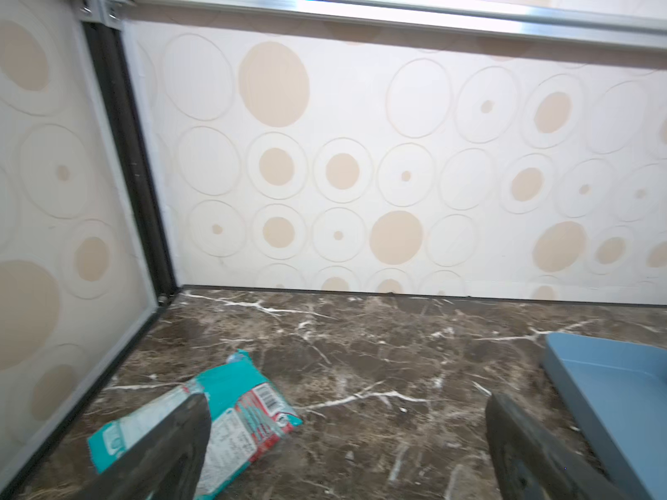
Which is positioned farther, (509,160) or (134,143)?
(509,160)

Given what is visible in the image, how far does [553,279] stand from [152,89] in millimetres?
802

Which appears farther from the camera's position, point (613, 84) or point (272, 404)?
point (613, 84)

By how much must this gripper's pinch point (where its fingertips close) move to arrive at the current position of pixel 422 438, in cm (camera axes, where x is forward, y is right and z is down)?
(21.2, 9.4, 14.6)

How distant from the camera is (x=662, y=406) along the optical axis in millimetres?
342

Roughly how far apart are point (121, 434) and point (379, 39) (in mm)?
540

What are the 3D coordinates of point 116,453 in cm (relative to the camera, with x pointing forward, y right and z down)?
(27.7, -20.5, 18.1)

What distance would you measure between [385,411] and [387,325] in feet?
0.48

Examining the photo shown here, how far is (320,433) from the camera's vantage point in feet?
1.02

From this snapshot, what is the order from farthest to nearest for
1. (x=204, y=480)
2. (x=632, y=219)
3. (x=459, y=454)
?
(x=632, y=219)
(x=459, y=454)
(x=204, y=480)

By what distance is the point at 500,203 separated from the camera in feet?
1.65

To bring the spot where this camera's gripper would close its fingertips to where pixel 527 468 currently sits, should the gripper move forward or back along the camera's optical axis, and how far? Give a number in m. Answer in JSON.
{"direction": "back", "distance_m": 0.022}

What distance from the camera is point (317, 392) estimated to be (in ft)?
1.16

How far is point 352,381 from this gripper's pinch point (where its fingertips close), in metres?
0.29

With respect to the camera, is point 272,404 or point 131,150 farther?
point 131,150

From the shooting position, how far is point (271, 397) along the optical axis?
0.31 m

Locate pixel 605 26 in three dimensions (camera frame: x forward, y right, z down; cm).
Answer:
(35.0, 36.0, -27.8)

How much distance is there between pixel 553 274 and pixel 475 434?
0.42 meters

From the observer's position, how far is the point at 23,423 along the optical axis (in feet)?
1.09

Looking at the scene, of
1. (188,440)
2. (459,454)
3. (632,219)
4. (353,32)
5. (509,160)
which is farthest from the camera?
(632,219)

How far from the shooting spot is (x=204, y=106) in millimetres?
441

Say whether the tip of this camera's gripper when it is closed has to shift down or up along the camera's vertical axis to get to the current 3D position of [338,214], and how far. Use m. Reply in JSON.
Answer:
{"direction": "up", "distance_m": 0.111}

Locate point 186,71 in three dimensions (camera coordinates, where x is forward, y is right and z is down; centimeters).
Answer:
(42.3, -21.5, -24.5)

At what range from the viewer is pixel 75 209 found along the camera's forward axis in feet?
1.26

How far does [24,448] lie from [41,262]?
196 millimetres

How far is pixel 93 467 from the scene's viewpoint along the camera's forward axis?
28.0 cm

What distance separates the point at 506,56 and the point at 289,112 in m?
0.33
